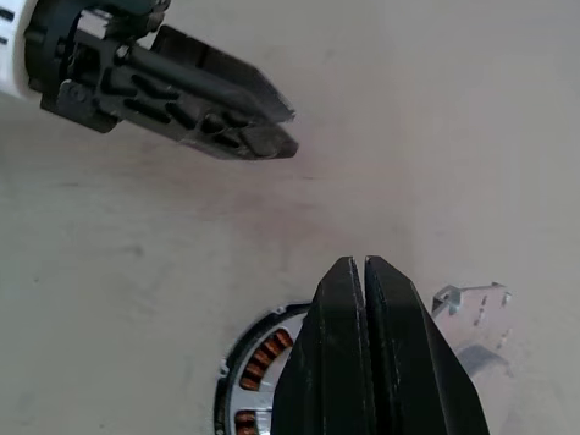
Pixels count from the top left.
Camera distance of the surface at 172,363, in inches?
Approx. 8.2 in.
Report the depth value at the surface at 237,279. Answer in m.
Approx. 0.237 m.
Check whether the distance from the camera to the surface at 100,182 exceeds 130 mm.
Yes.
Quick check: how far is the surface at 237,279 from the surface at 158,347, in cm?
Approx. 4.8 cm.
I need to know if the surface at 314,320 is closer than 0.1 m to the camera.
Yes.
